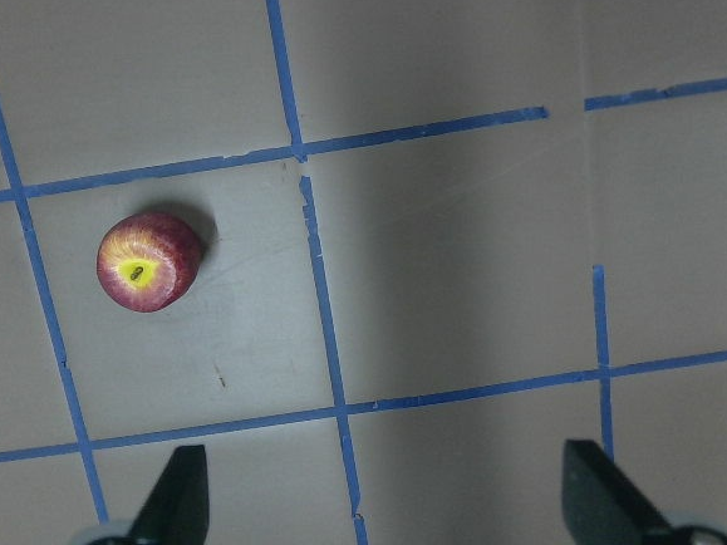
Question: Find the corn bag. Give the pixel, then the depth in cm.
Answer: There isn't a corn bag in this view.

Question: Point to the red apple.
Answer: <148, 260>

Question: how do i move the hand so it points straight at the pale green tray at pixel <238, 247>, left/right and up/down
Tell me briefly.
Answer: I don't see any pale green tray in this image.

